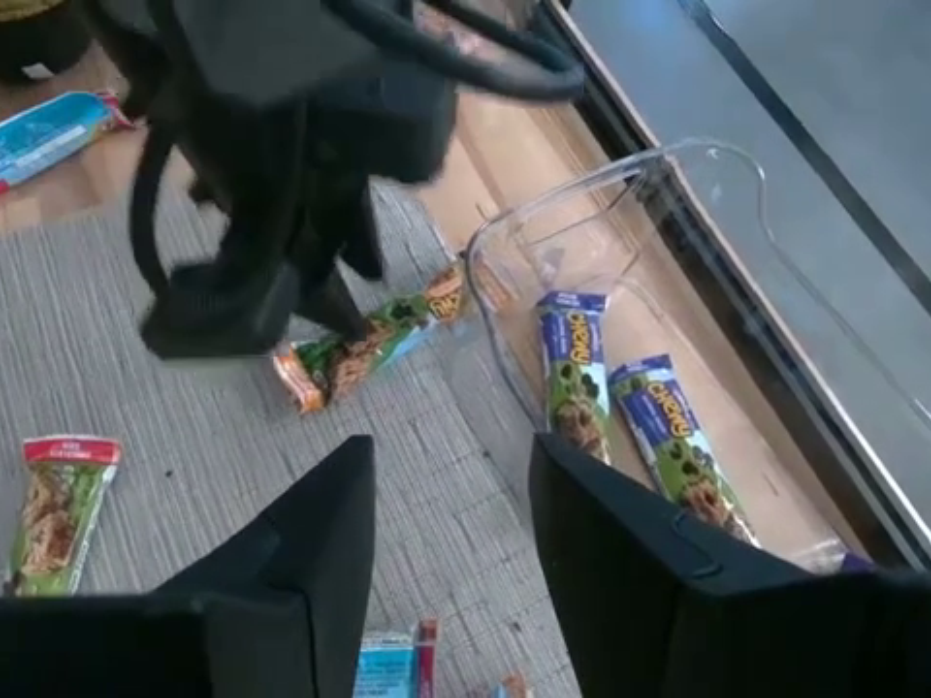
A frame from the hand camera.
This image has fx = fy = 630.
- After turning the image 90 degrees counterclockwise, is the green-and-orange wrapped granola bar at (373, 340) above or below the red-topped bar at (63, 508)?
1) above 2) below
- 1)
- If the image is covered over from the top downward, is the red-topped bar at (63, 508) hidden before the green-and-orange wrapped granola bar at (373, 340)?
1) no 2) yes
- 1)
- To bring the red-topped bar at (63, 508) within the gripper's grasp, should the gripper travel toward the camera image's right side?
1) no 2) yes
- 1)
